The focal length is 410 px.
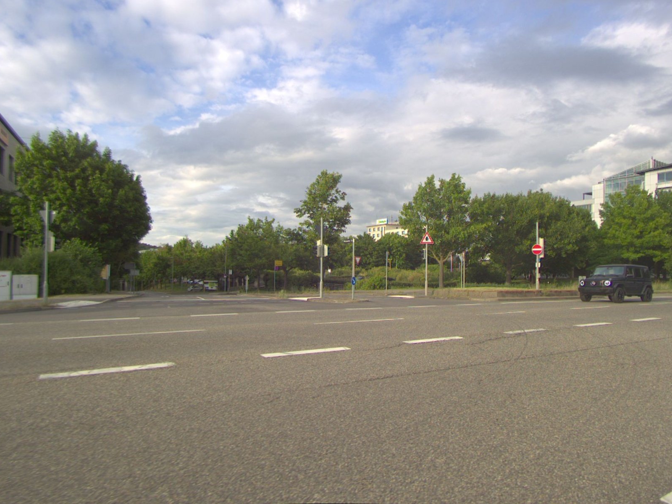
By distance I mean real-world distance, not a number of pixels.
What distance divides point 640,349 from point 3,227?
45757mm

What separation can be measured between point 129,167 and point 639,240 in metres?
58.8

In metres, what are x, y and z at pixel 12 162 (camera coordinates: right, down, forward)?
(-24.50, -6.52, 31.24)

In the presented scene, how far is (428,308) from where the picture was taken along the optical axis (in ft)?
49.1

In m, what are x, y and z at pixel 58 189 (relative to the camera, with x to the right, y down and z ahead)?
(-20.36, -4.38, 30.25)

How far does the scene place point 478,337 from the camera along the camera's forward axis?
8.43m

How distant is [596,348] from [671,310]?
9.94 m

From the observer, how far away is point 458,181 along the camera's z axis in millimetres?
38049

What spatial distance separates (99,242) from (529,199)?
4320 cm

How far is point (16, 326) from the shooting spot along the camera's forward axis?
9.56m

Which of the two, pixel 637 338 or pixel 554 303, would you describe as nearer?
pixel 637 338

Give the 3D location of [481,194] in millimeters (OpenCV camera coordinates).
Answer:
(16307, -6170, 46345)

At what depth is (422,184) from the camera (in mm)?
41175

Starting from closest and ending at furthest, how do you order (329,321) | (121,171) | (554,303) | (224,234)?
(329,321) < (554,303) < (121,171) < (224,234)

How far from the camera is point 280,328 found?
30.9 ft

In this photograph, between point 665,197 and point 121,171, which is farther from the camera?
point 665,197

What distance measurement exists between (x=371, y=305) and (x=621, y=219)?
164ft

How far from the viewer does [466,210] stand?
1470 inches

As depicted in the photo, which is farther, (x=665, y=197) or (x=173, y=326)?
(x=665, y=197)

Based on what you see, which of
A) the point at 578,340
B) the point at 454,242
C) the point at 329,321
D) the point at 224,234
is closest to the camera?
the point at 578,340

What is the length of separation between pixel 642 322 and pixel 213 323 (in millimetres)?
11154

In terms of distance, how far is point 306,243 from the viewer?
145ft

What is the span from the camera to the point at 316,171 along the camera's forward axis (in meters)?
47.2
